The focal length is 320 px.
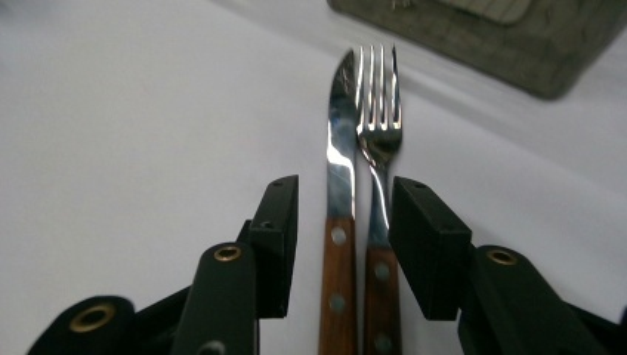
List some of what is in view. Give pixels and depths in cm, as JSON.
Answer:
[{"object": "knife", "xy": [340, 193], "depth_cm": 15.6}]

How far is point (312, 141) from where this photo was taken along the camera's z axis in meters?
0.172

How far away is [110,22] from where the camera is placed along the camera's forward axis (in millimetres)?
244

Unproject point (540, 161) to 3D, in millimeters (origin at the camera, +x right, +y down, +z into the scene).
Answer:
(107, -8, 150)

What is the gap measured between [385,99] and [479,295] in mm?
132

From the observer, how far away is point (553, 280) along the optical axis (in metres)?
0.129

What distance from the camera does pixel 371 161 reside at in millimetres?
161

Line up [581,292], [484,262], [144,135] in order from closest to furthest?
[484,262] < [581,292] < [144,135]

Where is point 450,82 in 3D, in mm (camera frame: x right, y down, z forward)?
(75, -53, 175)

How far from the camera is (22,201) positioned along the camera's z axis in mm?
186

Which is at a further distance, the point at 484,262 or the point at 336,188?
the point at 336,188

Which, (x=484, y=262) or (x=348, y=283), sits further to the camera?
(x=348, y=283)

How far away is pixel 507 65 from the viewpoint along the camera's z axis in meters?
0.159

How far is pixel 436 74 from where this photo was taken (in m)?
0.178

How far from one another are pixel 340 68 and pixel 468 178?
9.4 centimetres

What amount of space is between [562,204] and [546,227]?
1.3 cm

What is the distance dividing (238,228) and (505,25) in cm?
15.6

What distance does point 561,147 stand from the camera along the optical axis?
0.151m
